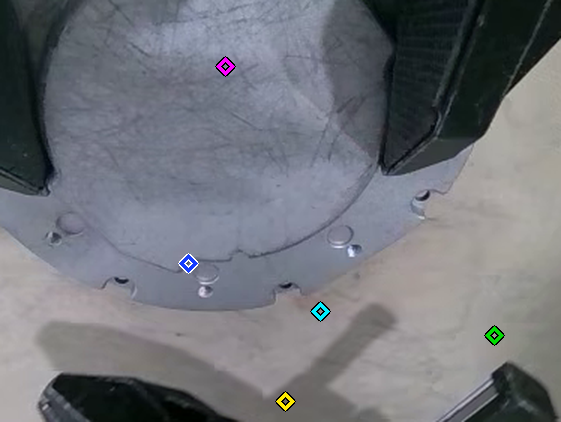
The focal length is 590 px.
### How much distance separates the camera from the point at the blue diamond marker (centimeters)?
11.4

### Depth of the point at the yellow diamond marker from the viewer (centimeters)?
17.0

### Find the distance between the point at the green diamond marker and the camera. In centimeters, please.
16.7

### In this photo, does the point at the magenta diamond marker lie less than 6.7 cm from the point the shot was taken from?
nope

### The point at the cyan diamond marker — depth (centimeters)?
15.5

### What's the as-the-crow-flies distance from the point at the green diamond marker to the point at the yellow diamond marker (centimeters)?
6.2

